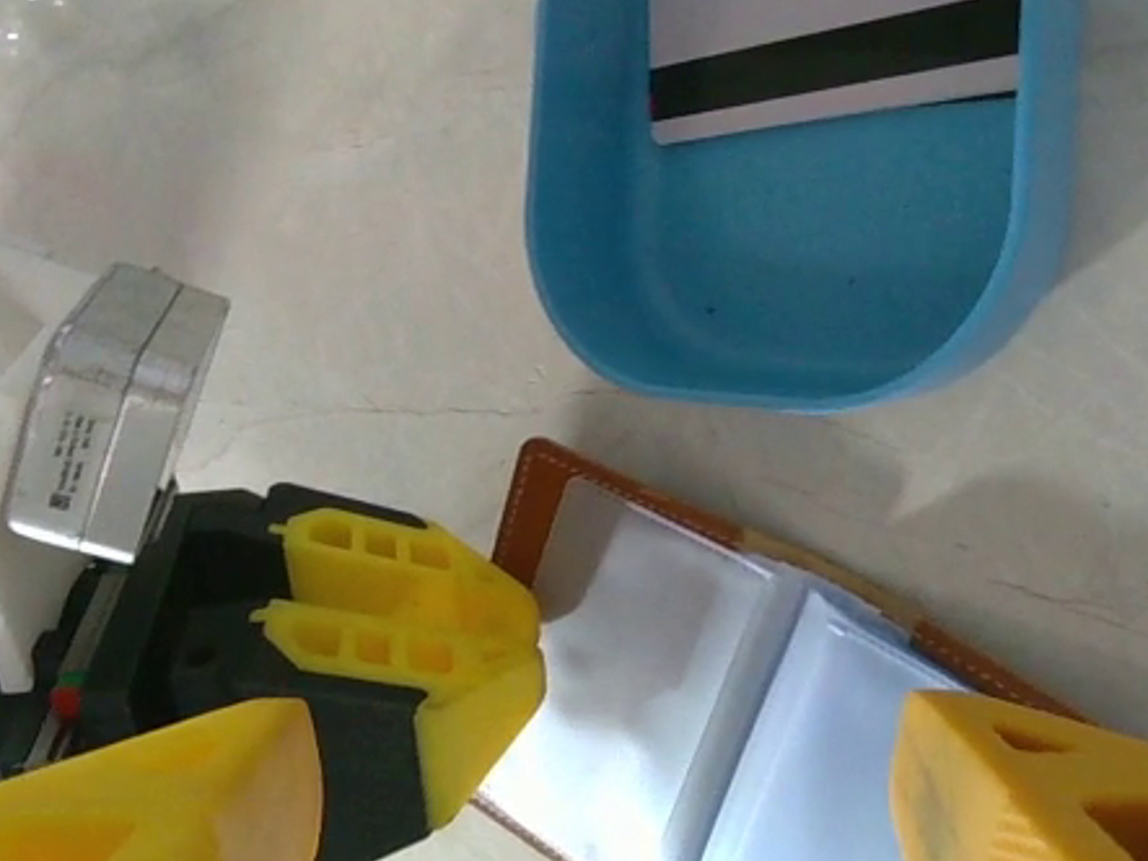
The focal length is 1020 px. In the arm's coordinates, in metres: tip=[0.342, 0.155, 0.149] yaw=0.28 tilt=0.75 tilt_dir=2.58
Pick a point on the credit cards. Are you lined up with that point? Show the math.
Credit cards: at (833, 16)
Where the gripper would land if lowered straight down: (957, 575)
Error right in the image ≈ -0.018 m
Error up in the image ≈ 0.119 m
Image right, in the arm's axes = (cos(yaw), sin(yaw)) = (cos(0.28), sin(0.28)) = (0.961, 0.276)
Image up, in the arm's axes = (-sin(yaw), cos(yaw)) = (-0.276, 0.961)
Move = error right * image right + error up * image up = -0.018 * (0.961, 0.276) + 0.119 * (-0.276, 0.961) = (-0.050, 0.109) m
Goal = tip + move = (0.342, 0.155) + (-0.050, 0.109) = (0.292, 0.264) m
Distance to move = sqrt((-0.050)^2 + 0.109^2) = 0.120 m
Lined up (within 0.02 m)? 0.120 >= 0.02, so no
